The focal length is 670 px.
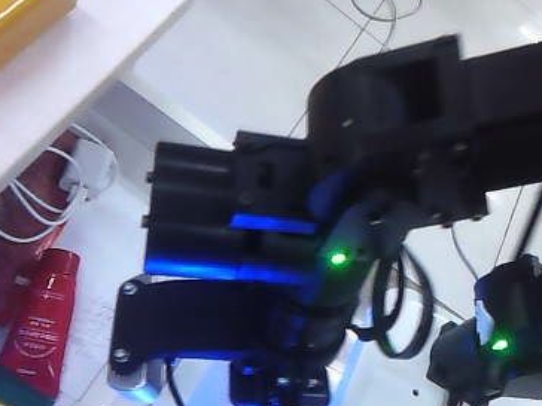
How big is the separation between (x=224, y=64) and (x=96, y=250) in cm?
100.1

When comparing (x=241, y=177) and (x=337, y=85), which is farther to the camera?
(x=241, y=177)

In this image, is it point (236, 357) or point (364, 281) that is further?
point (236, 357)

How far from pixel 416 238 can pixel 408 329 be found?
1.050 meters

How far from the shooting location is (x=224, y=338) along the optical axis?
14.29 inches

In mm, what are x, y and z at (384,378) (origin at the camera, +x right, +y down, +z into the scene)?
(87, 135, 507)

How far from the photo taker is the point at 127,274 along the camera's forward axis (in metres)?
0.650

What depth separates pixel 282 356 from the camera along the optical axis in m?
0.362

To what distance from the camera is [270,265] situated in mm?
304

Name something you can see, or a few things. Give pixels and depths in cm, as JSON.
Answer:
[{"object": "red bottle", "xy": [43, 321], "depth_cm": 57.7}]

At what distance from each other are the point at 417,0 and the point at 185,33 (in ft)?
2.519

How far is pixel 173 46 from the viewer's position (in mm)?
1548

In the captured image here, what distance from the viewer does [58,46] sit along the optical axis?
1.762ft

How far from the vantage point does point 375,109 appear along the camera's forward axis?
0.246m

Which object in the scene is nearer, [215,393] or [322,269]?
[322,269]

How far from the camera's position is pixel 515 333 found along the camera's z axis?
1.370 ft

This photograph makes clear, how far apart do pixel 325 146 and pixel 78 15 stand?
0.366m

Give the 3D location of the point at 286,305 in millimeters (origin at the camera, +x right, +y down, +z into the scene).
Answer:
(8, 52, 337)
